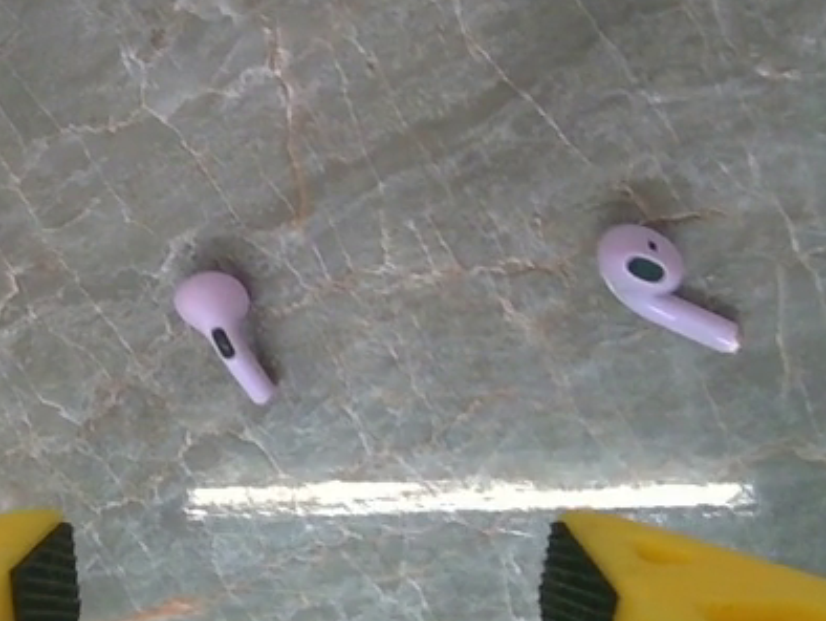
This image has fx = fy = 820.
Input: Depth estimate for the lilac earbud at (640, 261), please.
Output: 14.4 centimetres
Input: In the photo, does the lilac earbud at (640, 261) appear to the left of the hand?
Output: no
